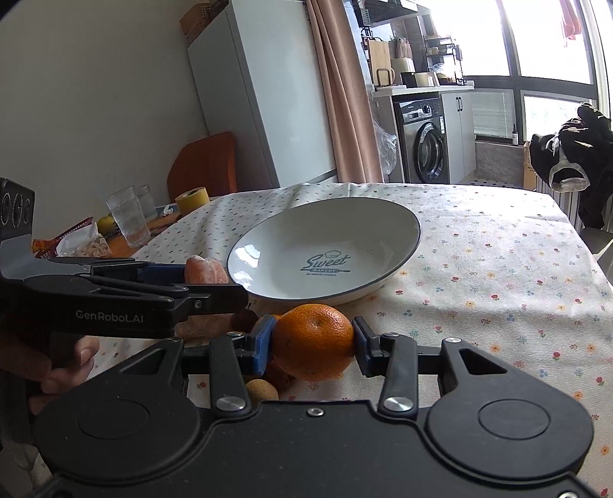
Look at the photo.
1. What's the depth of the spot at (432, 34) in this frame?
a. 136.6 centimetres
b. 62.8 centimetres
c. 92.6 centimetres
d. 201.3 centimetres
d
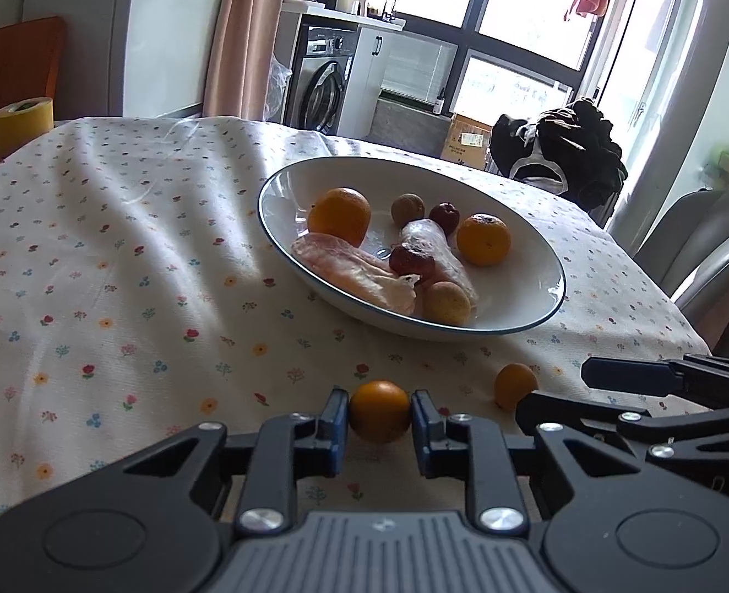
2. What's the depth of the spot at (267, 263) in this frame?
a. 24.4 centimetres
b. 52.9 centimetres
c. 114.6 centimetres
a
